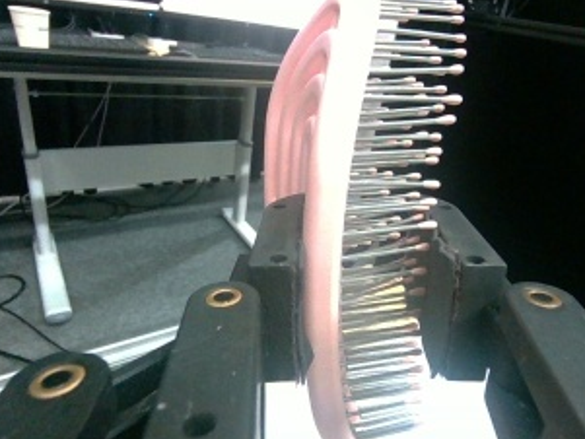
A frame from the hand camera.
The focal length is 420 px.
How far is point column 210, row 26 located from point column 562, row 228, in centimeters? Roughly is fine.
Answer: 136 centimeters
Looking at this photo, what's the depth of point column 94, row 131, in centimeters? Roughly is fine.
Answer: 170 centimeters
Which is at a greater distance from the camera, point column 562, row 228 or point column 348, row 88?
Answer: point column 562, row 228
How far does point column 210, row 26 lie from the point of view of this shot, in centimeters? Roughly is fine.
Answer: 159 centimeters
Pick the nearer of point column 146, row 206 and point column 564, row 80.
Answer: point column 564, row 80
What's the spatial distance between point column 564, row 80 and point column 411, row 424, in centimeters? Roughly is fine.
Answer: 120 centimeters
